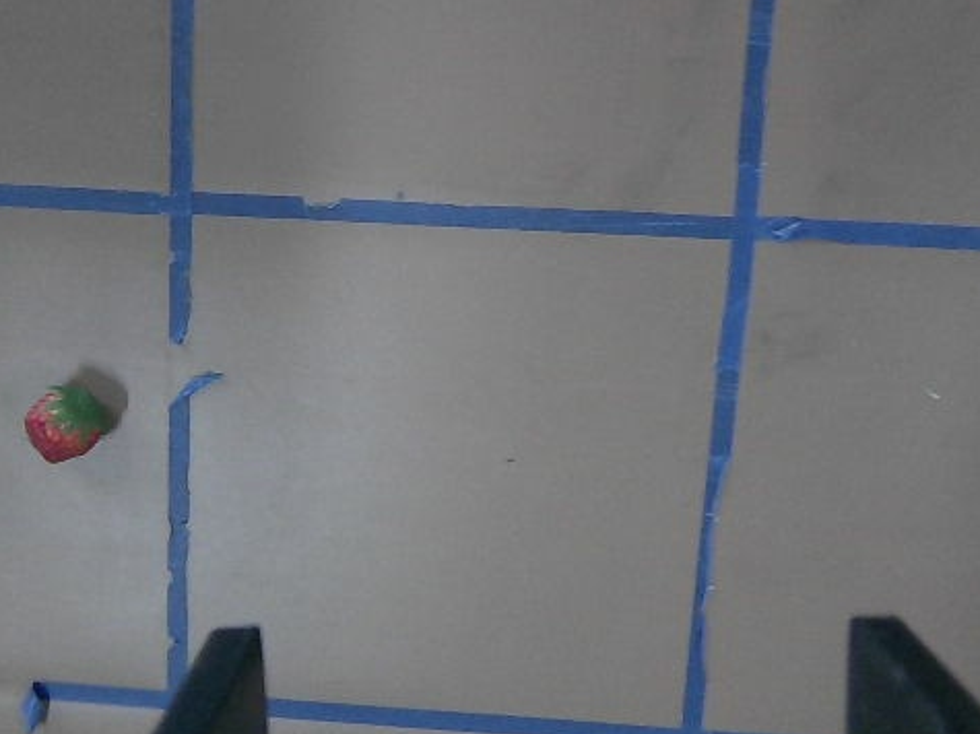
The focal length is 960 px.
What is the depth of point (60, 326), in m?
0.432
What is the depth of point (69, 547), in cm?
45.2
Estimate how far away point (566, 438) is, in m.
0.429
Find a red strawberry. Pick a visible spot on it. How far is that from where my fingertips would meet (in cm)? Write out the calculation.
Where the fingertips would meet: at (550, 644), depth ≈ 16.0 cm
Red strawberry: at (69, 421), depth ≈ 41.2 cm
Ahead = object depth - fingertip depth = 41.2 - 16.0 = 25.2 cm
Right of the fingertips ≈ -18.8 cm
Down from the fingertips ≈ -0.5 cm
Total distance = √(ahead² + right² + down²) = √(25.2² + (-18.8)² + (-0.5)²) = 31.4 cm
